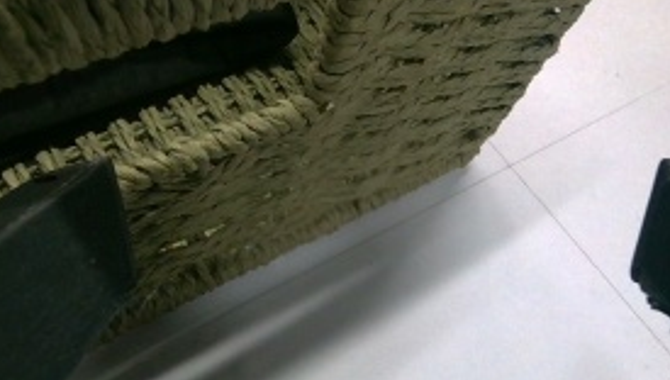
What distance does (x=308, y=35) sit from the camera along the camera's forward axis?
21.4 cm

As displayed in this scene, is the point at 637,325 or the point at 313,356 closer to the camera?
the point at 313,356

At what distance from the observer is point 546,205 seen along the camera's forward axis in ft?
0.668

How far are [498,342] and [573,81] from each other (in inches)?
5.69

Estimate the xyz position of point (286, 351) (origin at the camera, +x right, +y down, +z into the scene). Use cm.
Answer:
(-1.4, 4.6, 14.9)

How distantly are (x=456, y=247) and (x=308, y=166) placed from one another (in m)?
0.073

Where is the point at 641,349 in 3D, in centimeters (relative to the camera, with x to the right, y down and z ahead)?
(10.6, 5.5, 17.7)

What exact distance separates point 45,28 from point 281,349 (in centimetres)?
11.1

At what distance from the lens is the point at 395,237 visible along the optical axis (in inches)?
7.05

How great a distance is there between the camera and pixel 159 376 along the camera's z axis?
0.453ft

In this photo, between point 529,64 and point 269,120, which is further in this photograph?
point 529,64

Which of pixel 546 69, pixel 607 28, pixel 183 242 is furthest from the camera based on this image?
pixel 607 28

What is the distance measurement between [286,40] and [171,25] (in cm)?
13.5

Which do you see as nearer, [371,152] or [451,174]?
[371,152]

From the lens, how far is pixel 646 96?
0.852ft

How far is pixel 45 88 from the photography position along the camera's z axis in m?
0.154

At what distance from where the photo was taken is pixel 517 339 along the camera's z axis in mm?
168

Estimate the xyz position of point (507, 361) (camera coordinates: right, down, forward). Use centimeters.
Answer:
(5.5, 5.4, 16.3)

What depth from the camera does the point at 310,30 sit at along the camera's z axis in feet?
0.714

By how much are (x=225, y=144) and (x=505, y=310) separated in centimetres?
11.6

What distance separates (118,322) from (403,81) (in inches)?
3.73

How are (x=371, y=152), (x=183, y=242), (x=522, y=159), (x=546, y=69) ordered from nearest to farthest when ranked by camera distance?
(x=183, y=242) < (x=371, y=152) < (x=522, y=159) < (x=546, y=69)

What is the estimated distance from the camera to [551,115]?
0.234m
